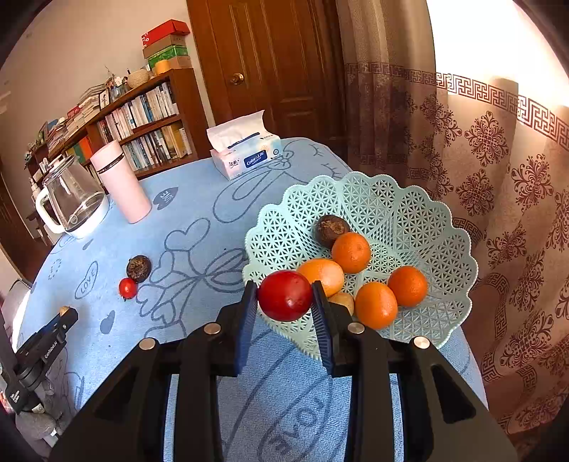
The picture puts the mint lattice basket at (419, 213) at a depth of 21.2 cm.
Measured from the camera, the farther of the dark passion fruit at (331, 230) and point (327, 93) is point (327, 93).
As the crow flies, point (138, 293) to point (102, 166) is 23.2 cm.
In this image, the depth of point (138, 293) is roughly 23.4 cm.
